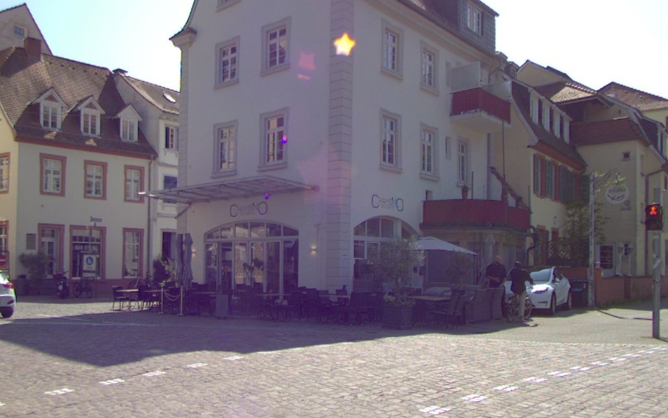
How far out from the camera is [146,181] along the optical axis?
3255 cm

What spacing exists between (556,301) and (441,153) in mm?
7033

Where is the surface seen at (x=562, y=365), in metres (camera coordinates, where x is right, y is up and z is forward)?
(3.24, -2.18, 8.87)

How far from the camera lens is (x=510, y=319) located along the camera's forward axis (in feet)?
59.5

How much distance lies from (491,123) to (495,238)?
5.69 m

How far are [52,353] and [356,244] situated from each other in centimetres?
1402

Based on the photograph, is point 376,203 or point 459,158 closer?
point 376,203

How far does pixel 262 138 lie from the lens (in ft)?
71.0

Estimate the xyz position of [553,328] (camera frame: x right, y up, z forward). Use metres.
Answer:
(5.52, -2.97, 15.85)

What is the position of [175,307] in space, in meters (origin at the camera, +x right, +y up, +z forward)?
(-5.91, -3.52, 21.17)

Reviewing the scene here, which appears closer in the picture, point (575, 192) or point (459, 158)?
point (459, 158)

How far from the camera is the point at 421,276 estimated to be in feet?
75.0

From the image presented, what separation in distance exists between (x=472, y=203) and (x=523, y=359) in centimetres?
1351

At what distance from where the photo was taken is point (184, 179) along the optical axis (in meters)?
24.1

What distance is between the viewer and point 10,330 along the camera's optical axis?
11.1 m

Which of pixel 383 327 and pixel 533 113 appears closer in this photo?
pixel 383 327

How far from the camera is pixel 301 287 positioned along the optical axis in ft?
62.6

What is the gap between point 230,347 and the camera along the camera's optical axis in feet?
31.5

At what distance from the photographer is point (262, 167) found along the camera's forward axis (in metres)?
21.5

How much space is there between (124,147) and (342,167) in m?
17.2

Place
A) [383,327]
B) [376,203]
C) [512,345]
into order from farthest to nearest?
[376,203], [383,327], [512,345]

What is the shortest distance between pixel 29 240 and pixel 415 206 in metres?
18.8

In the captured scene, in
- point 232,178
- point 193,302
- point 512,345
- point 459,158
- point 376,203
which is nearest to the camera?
point 512,345
